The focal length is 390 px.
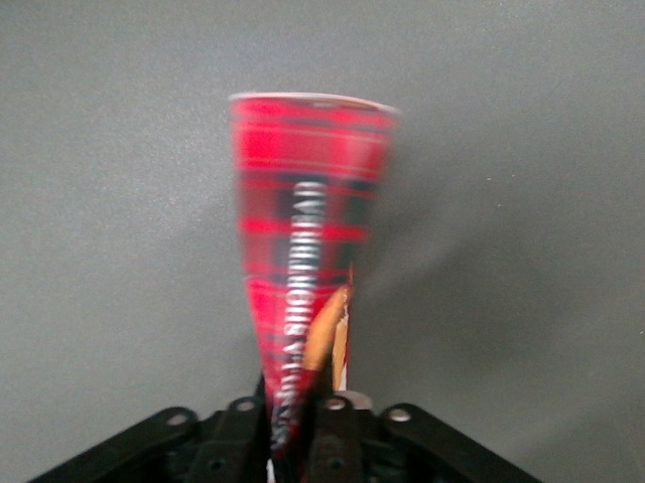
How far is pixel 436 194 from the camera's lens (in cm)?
20.5

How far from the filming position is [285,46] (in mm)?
189

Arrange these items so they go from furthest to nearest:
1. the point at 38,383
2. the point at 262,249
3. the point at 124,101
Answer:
the point at 38,383
the point at 124,101
the point at 262,249

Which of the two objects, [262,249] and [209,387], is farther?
[209,387]

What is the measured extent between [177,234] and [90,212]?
0.149 ft

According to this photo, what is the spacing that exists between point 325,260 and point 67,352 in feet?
0.555

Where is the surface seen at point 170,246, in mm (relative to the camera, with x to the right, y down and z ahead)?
(-81, 0, 204)

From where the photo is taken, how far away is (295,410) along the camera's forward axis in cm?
12.1

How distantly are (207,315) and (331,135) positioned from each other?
12.4 cm

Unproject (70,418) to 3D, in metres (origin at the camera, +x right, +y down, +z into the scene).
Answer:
(-0.144, 0.097, 0.219)

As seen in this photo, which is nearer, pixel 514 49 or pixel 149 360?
pixel 514 49

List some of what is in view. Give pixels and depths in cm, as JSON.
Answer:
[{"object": "red cookie box", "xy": [307, 221], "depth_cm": 13.8}]

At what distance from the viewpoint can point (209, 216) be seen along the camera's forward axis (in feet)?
0.663

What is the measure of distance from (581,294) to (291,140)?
0.606ft

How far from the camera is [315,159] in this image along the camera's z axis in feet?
0.468

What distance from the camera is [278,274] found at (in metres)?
0.133

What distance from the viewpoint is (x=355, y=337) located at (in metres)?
0.217

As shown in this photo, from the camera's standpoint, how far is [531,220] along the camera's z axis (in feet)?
0.686
